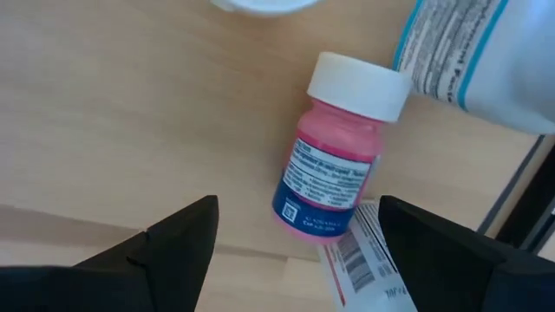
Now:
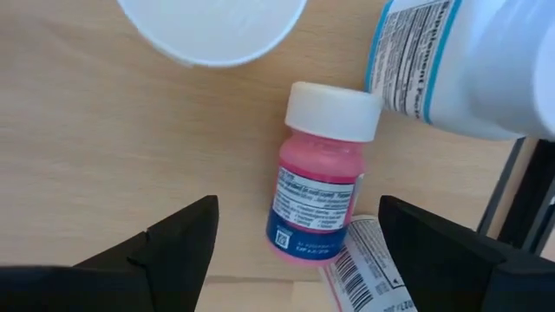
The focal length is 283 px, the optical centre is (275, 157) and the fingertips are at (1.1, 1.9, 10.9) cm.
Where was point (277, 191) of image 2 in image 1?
[291, 163]
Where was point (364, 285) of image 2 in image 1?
[366, 266]
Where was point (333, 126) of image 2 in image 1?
[358, 101]
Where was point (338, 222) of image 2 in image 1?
[349, 201]
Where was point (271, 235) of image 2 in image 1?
[278, 207]
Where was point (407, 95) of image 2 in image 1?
[441, 77]
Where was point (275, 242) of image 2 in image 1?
[281, 214]
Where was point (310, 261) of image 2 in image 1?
[316, 237]
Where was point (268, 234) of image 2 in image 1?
[274, 206]
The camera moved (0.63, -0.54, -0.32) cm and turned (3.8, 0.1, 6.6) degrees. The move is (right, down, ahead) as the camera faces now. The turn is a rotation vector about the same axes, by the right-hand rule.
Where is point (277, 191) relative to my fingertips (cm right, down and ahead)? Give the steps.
Same point in image 1: (291, 163)
Lens distortion: small
Corrected for the turn = (291, 163) rotated by (-3.8, -0.1, -6.6) degrees = (292, 180)
Parallax in x = 292 - 277 = 15 px
Pixels from centre = 292 - 275 = 17 px
Depth = (focal length * move right - pixels from centre * move ahead) / parallax = (283 * 0.63 - 17 * (-0.32)) / 15 = (178.29 - (-5.44)) / 15 = 183.73 / 15 = 12.2 cm
Right of the camera = (x - centre x) * depth / focal length = (277 - 275) * 12.2 / 283 = 0.1 cm
Down from the camera = (y - centre y) * depth / focal length = (191 - 157) * 12.2 / 283 = 1.5 cm
From the fingertips = (right, down, depth) - fingertips = (0.1, 1.5, 12.2) - (1.1, 1.9, 10.9) = (-1.0, -0.4, 1.3) cm
Is that point where the fingertips would close? maybe
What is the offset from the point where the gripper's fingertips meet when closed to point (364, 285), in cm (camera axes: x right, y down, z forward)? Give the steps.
Same point in image 1: (366, 266)
Lens distortion: small
Corrected for the turn = (366, 266) rotated by (-3.8, -0.1, -6.6) degrees = (381, 276)
Parallax in x = 381 - 364 = 17 px
Pixels from centre = 381 - 275 = 106 px
Depth = (focal length * move right - pixels from centre * move ahead) / parallax = (283 * 0.63 - 106 * (-0.32)) / 17 = (178.29 - (-33.92)) / 17 = 212.21 / 17 = 12.5 cm
Right of the camera = (x - centre x) * depth / focal length = (364 - 275) * 12.5 / 283 = 3.9 cm
Down from the camera = (y - centre y) * depth / focal length = (285 - 157) * 12.5 / 283 = 5.7 cm
From the fingertips = (right, down, depth) - fingertips = (3.9, 5.7, 12.5) - (1.1, 1.9, 10.9) = (2.8, 3.8, 1.6) cm
Is that point where the fingertips would close? no
